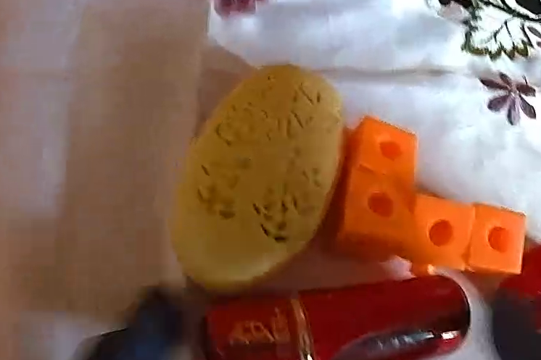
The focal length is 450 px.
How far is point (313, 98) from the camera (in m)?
0.135
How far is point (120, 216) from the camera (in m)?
0.124
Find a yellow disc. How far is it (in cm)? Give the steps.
Pixel: (262, 166)
Opposite edges: (187, 153), (327, 206)
Apparent span = √((327 - 187)² + (206 - 153)²) = 150 px
Real span ≈ 4.2 cm
Depth = focal length · real span / apparent span = 450 · 4.2 / 150 = 12.6 cm
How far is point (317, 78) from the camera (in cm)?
14.1
